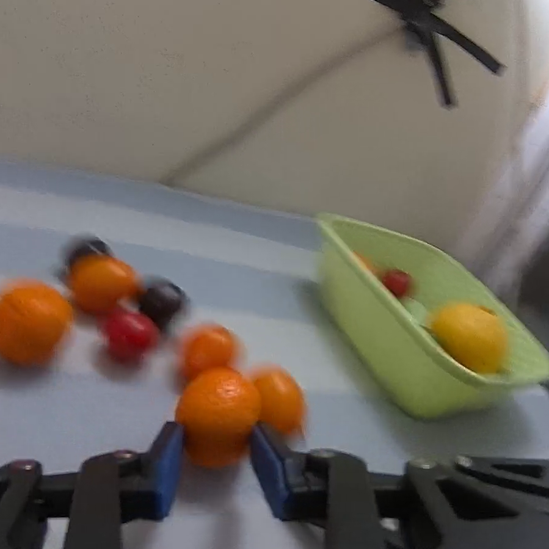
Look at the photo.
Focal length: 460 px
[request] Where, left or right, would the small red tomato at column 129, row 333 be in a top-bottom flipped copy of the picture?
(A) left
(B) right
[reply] A
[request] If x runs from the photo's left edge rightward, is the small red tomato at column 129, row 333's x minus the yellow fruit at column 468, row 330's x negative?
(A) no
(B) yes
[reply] B
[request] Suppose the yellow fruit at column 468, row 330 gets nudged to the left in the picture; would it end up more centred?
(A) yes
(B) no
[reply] A
